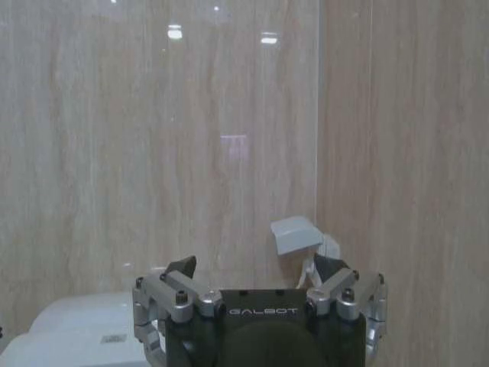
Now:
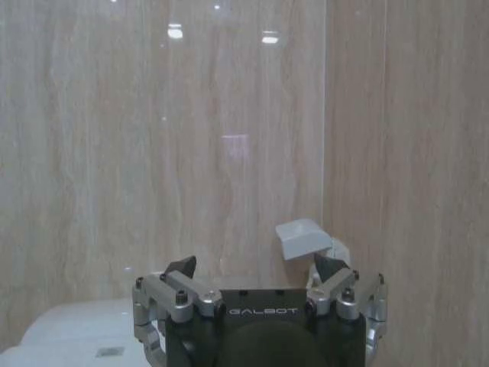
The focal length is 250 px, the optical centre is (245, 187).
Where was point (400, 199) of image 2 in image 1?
[384, 197]
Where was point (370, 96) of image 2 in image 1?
[358, 100]
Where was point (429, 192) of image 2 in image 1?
[408, 189]
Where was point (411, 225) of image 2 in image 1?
[393, 220]
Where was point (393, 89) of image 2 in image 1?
[378, 93]
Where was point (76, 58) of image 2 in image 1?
[79, 62]
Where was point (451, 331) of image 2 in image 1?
[425, 316]
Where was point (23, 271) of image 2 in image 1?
[29, 265]
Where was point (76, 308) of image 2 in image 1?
[79, 301]
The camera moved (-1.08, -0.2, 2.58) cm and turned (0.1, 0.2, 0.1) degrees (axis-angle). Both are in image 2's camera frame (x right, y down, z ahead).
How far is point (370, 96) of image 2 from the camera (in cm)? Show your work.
Same point in image 1: (358, 100)
Lens distortion: small, but non-square pixels can throw off triangulation
Depth ≈ 43.6 cm
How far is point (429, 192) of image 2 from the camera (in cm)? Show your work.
Same point in image 1: (408, 189)
Lens distortion: small
Without the rotation = (408, 189) rotated by (-0.1, -0.2, -0.1) degrees = (407, 189)
Shift in x = 407 − 429 = -22 px
Pixels from centre = 407 − 245 = 162 px
Depth = (focal length × move right − pixels from centre × move ahead) / shift = (250 × (-1.08) − 162 × 2.58) / (-22) = (-270 − 417.96) / (-22) = -687.96 / (-22) = 31.3 cm
